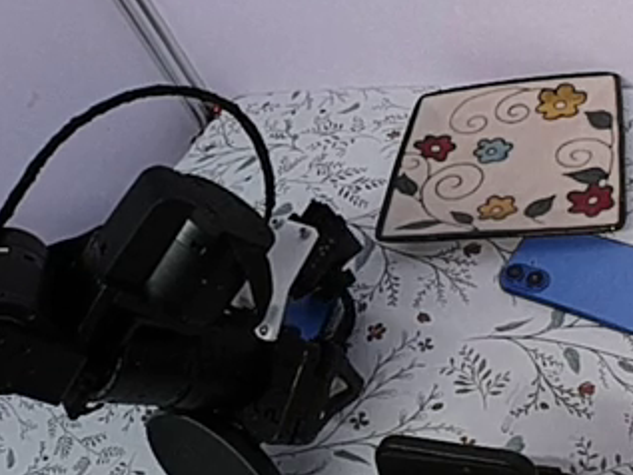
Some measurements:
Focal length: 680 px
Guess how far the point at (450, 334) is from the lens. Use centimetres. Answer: About 49.6 cm.
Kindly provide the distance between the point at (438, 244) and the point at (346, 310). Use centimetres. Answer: About 10.6 cm.
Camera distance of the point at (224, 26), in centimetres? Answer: About 83.2 cm.
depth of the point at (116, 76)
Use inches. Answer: About 33.7 in.
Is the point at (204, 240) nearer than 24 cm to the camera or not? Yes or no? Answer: No.
